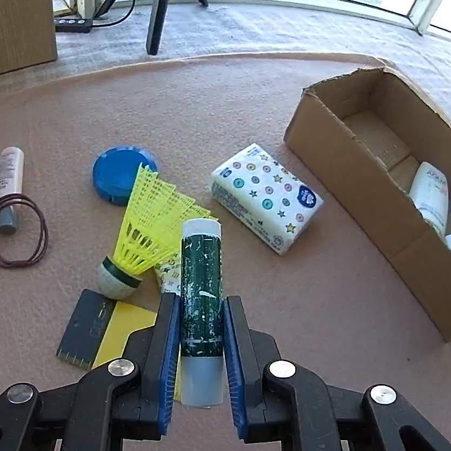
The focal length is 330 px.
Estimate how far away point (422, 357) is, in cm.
21.1
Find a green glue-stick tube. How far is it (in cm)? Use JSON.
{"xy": [200, 298], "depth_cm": 11.6}
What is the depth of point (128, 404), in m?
0.070
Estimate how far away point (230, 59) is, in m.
0.377
